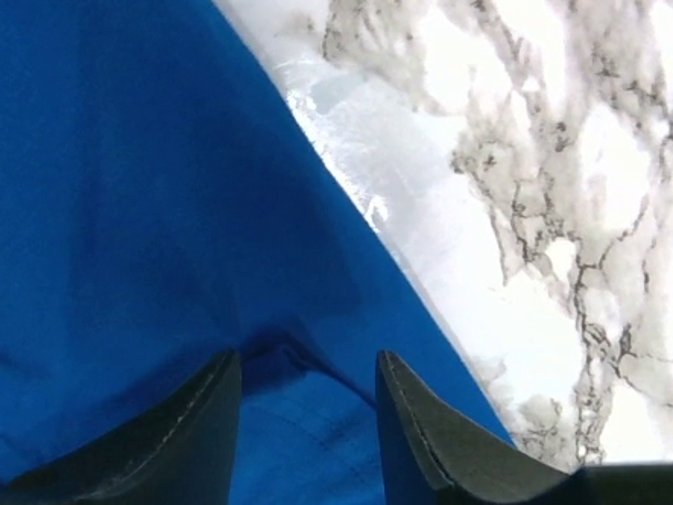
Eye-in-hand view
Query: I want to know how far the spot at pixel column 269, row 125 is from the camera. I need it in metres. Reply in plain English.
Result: The depth of the spot at pixel column 269, row 125 is 0.139 metres.
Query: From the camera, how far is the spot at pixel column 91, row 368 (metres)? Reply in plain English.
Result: The distance from the camera to the spot at pixel column 91, row 368 is 0.155 metres.
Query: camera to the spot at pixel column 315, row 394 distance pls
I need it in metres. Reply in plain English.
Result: Along the camera's viewing axis, the spot at pixel column 315, row 394 is 0.176 metres out.
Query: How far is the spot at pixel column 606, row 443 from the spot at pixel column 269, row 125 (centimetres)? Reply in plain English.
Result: The direct distance between the spot at pixel column 606, row 443 and the spot at pixel column 269, row 125 works out to 19.1 centimetres.
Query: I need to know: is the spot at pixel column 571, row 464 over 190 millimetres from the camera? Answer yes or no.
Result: yes
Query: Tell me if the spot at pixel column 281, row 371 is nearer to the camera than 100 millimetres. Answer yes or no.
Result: no
